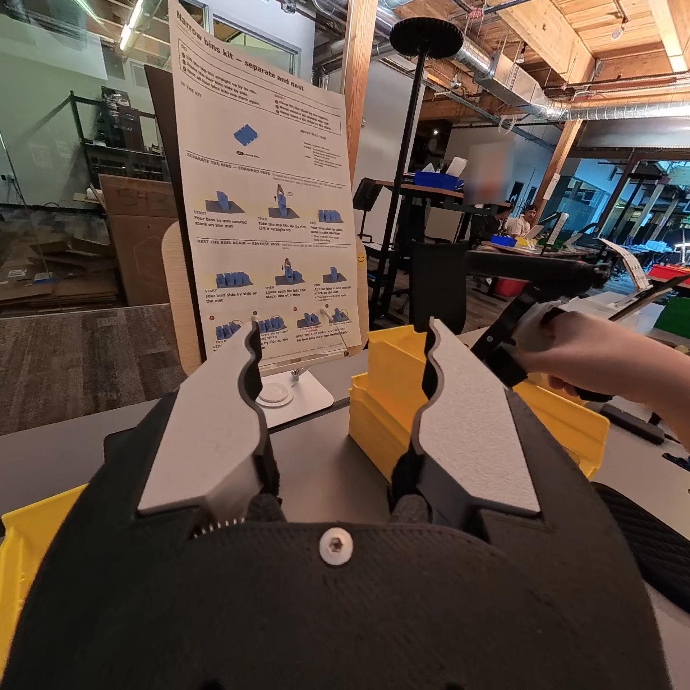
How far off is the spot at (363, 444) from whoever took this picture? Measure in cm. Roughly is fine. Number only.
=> 51
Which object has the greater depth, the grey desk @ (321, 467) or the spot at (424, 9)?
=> spot at (424, 9)
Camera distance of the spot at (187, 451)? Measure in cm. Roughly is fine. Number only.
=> 7
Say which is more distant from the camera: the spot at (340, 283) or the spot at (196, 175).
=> spot at (340, 283)
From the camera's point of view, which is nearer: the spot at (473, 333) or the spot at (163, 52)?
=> spot at (473, 333)
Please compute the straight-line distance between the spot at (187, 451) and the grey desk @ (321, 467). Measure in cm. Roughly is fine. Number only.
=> 44
